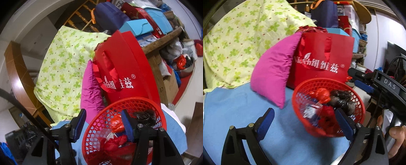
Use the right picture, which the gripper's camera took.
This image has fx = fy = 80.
**Question:** what is distance of the spot at pixel (314, 53) to the camera
Answer in a sentence.
**Answer:** It's 13.0 inches away.

**Question:** Does the knotted black plastic bag near (342, 100) appear deeper in the image than the red gift bag near (323, 61)? Return a boolean.
**Answer:** False

**Question:** Is the crumpled red plastic bag near (323, 94) nearer to the camera than the magenta pillow near (274, 72), or the other way round? Reply in plain English.
**Answer:** The crumpled red plastic bag, by the look of it.

**Question:** How far is the red gift bag near (323, 61) to the crumpled red plastic bag near (323, 94)? Answer in a sentence.
**Answer:** It's about 6.0 inches.

**Question:** Which is more close to camera, the spot at pixel (310, 70) or the spot at pixel (272, 26)? Tell me briefly.
**Answer:** The spot at pixel (310, 70), by the look of it.

**Question:** Give the depth of the spot at pixel (356, 95) relative to the camera. Tell me briefly.
**Answer:** 9.6 inches, roughly.

**Question:** How far does the knotted black plastic bag near (342, 100) sit from the magenta pillow near (274, 72)? Tell me briefly.
**Answer:** Close to 11.9 inches.

